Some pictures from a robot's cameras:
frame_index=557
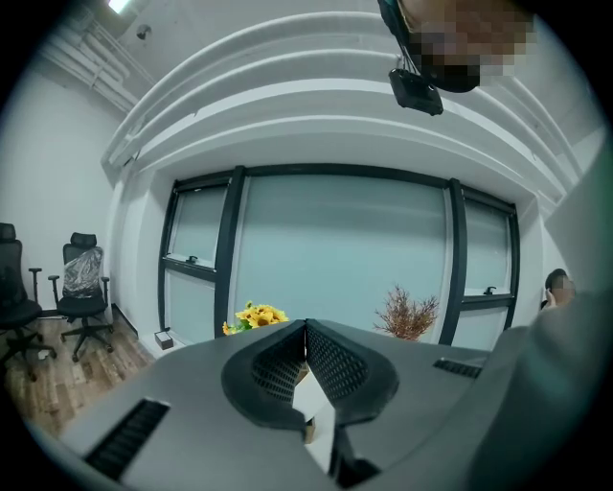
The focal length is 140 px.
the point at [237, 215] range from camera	1.043 m
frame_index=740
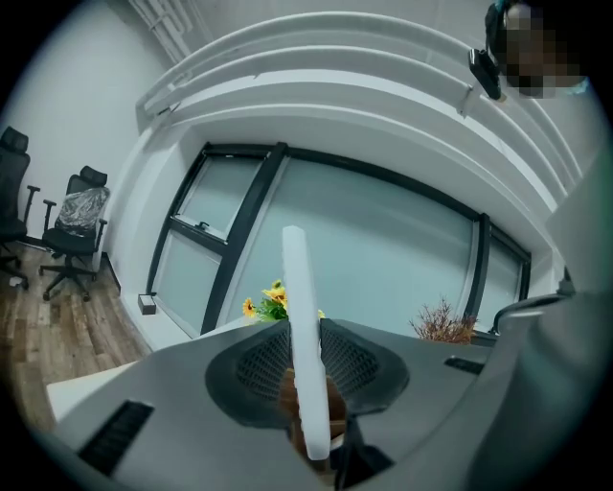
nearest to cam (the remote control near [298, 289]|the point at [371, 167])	the remote control near [298, 289]
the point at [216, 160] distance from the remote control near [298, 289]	1.611 m
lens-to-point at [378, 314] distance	0.764 m
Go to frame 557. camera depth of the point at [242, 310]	1.006 m
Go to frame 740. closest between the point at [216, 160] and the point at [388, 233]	the point at [388, 233]
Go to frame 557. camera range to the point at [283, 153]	0.876 m
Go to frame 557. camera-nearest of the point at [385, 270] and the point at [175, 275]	the point at [385, 270]
